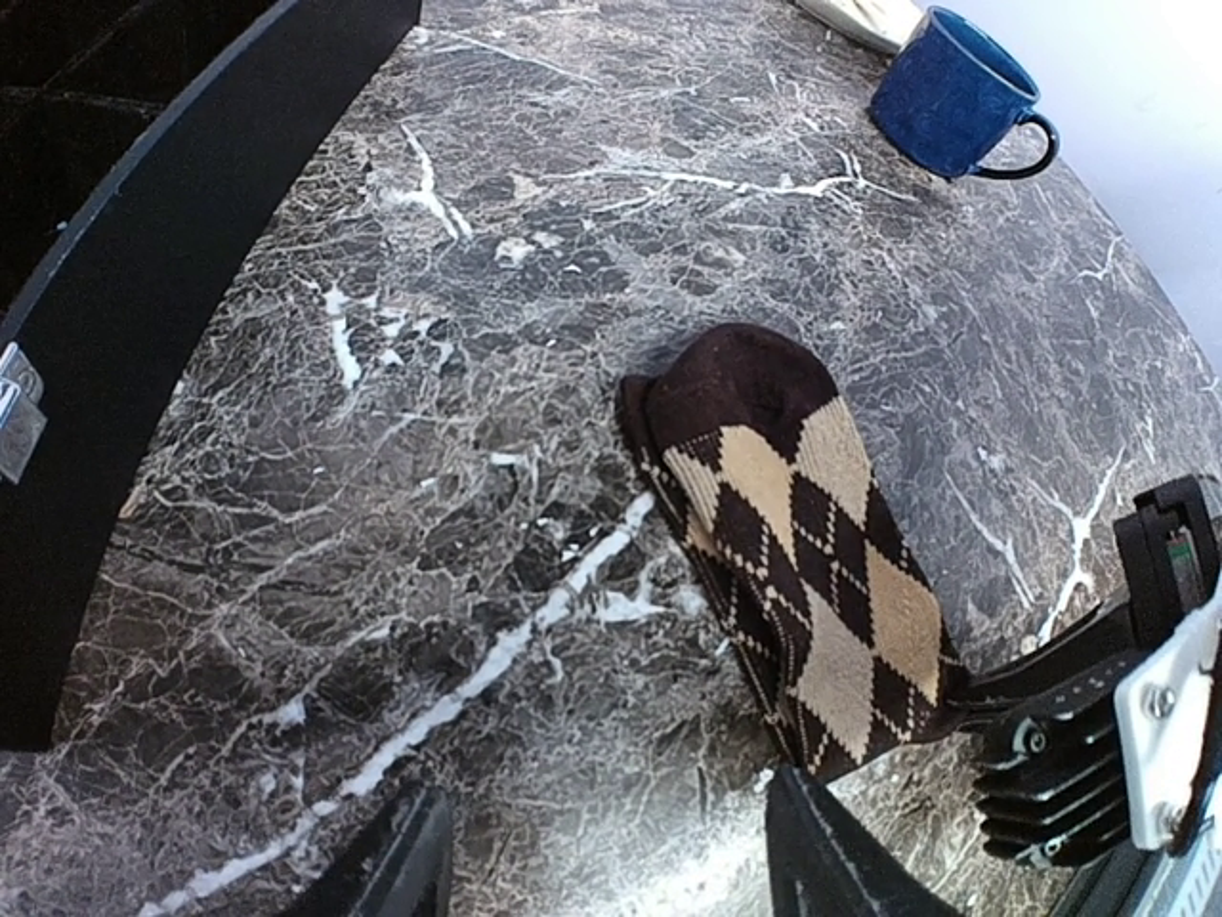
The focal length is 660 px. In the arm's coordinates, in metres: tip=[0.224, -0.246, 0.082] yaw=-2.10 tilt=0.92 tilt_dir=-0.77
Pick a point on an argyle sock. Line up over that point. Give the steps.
Argyle sock: at (745, 440)
Going straight down, the gripper lands at: (521, 789)
Offset right in the image ≈ 0.064 m
Offset up in the image ≈ 0.101 m
Image right, in the arm's axes = (cos(yaw), sin(yaw)) = (cos(-2.10), sin(-2.10)) = (-0.505, -0.863)
Image up, in the arm's axes = (-sin(yaw), cos(yaw)) = (0.863, -0.505)
Move = offset right · image right + offset up · image up = 0.064 · (-0.505, -0.863) + 0.101 · (0.863, -0.505) = (0.055, -0.106) m
Target = tip + move = (0.224, -0.246) + (0.055, -0.106) = (0.279, -0.352) m
Length of the move = √(0.055² + (-0.106)²) = 0.119 m
Lined up before moving (within 0.02 m)? 0.119 ≥ 0.02, so no
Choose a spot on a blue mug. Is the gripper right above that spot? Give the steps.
Blue mug: at (951, 94)
Going straight down, the gripper lands at: (521, 789)
Offset right in the image ≈ 0.225 m
Offset up in the image ≈ 0.334 m
Image right, in the arm's axes = (cos(yaw), sin(yaw)) = (cos(-2.10), sin(-2.10)) = (-0.505, -0.863)
Image up, in the arm's axes = (-sin(yaw), cos(yaw)) = (0.863, -0.505)
Move = offset right · image right + offset up · image up = 0.225 · (-0.505, -0.863) + 0.334 · (0.863, -0.505) = (0.175, -0.363) m
Target = tip + move = (0.224, -0.246) + (0.175, -0.363) = (0.399, -0.609) m
Length of the move = √(0.175² + (-0.363)²) = 0.403 m
Lined up (within 0.02 m)? 0.403 ≥ 0.02, so no
